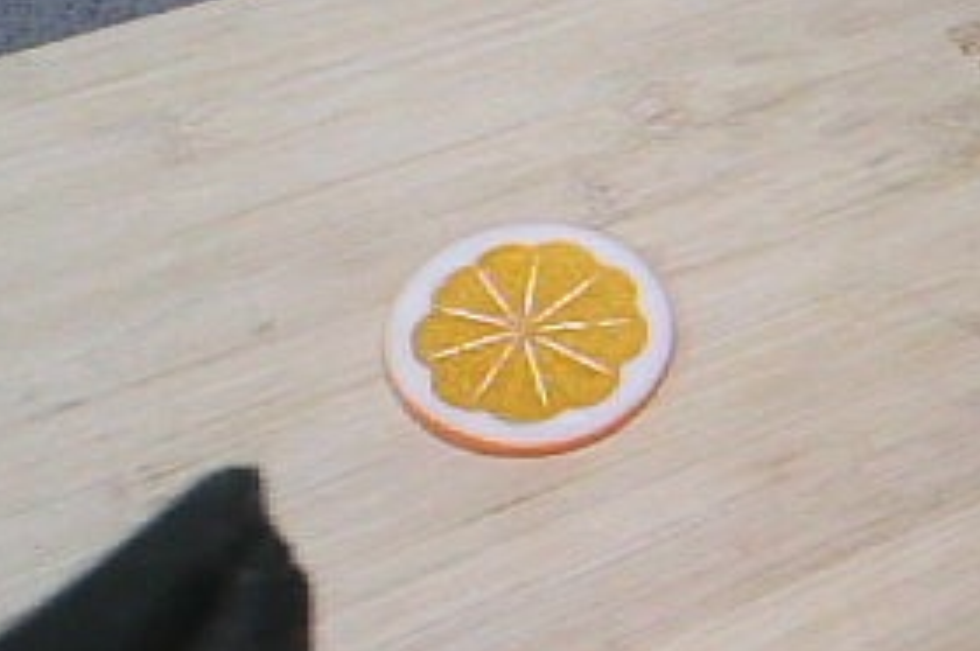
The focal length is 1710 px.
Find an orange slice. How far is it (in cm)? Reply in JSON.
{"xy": [533, 337], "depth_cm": 34.1}
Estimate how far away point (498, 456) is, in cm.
32.5
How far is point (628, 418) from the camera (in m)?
0.330
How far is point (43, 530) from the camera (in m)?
0.311
